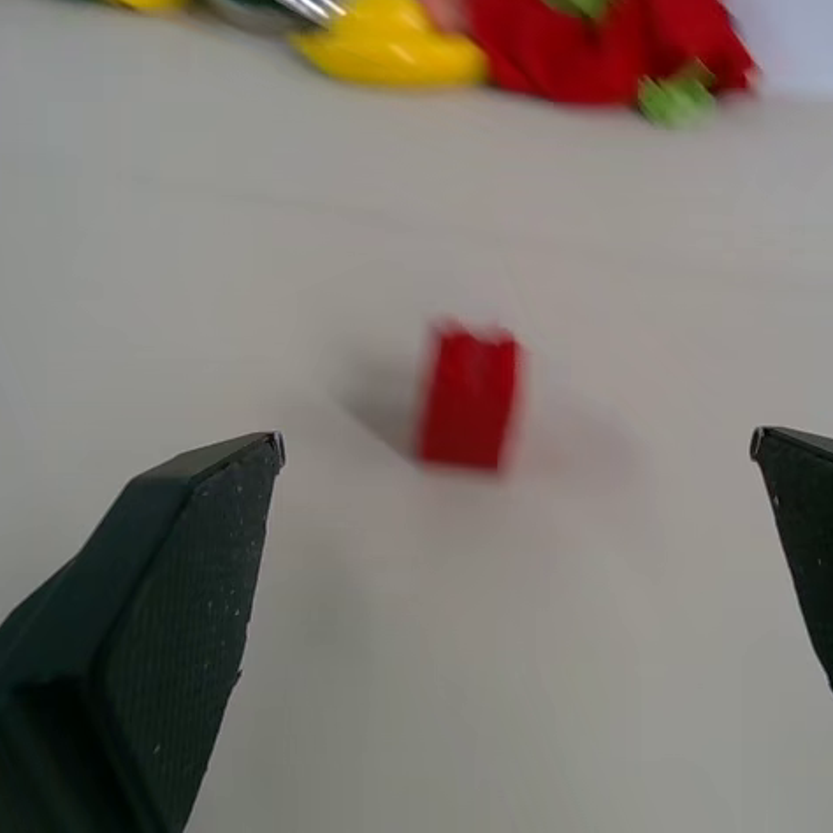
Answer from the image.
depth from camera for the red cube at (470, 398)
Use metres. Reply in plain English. From where the picture was taken, the red cube at (470, 398) is about 0.209m away.
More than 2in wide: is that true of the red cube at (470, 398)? No.
